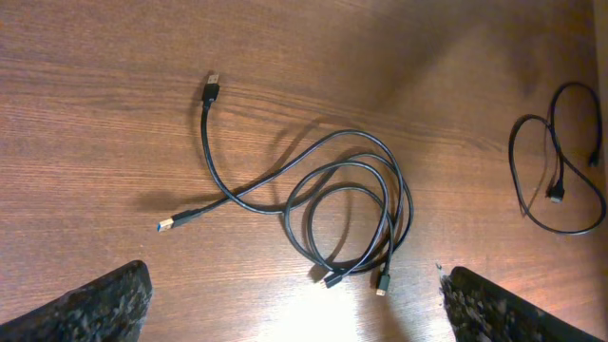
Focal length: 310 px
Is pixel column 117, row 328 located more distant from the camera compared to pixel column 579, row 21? Nope.
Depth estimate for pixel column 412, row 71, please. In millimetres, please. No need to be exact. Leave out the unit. 457
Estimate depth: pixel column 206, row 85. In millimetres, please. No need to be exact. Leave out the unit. 322
